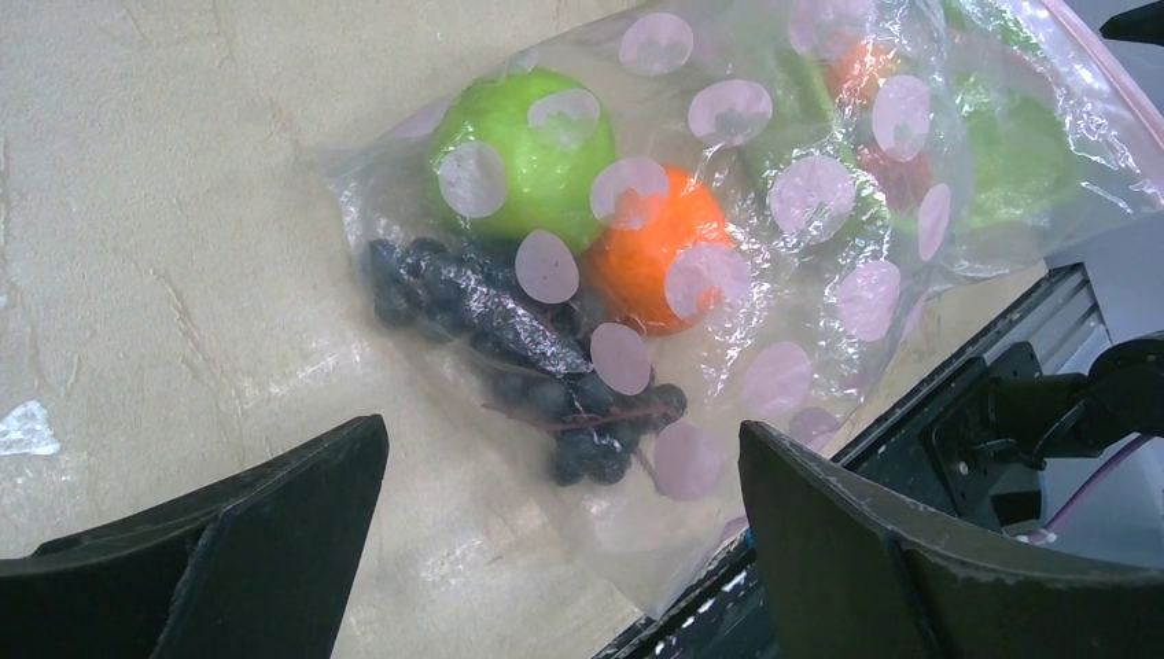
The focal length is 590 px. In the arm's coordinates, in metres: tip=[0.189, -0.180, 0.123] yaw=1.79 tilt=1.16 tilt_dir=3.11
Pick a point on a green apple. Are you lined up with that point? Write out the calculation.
Green apple: pixel (523, 137)
Going straight down, the gripper lands at: (427, 449)
Offset right in the picture ≈ 0.002 m
Offset up in the picture ≈ 0.102 m
Picture right, in the arm's axes = (cos(yaw), sin(yaw)) = (cos(1.79), sin(1.79)) = (-0.217, 0.976)
Picture up, in the arm's axes = (-sin(yaw), cos(yaw)) = (-0.976, -0.217)
Move = offset right · picture right + offset up · picture up = 0.002 · (-0.217, 0.976) + 0.102 · (-0.976, -0.217) = (-0.100, -0.020) m
New position = tip + move = (0.189, -0.180) + (-0.100, -0.020) = (0.089, -0.200) m
Distance to move = √((-0.100)² + (-0.020)²) = 0.102 m
Lined up (within 0.02 m)? 0.102 ≥ 0.02, so no
